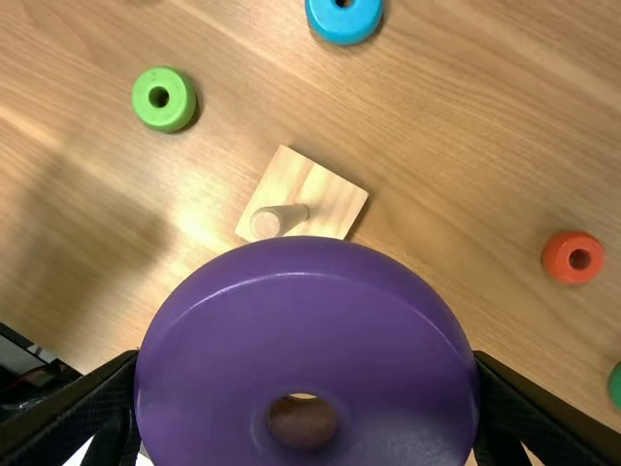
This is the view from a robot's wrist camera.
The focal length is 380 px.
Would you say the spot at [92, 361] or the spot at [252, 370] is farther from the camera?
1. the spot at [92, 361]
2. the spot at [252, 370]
1. the spot at [92, 361]
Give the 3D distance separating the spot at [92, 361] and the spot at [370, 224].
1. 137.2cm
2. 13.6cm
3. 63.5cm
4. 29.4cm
4. 29.4cm
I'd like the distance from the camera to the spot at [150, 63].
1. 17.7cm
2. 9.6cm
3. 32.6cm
3. 32.6cm
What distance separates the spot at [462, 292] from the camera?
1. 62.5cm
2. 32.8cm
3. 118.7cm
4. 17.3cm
2. 32.8cm
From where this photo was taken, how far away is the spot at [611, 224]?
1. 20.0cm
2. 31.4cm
2. 31.4cm
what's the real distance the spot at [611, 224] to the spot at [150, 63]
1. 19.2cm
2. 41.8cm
2. 41.8cm
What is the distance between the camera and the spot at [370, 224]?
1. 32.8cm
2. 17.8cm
1. 32.8cm
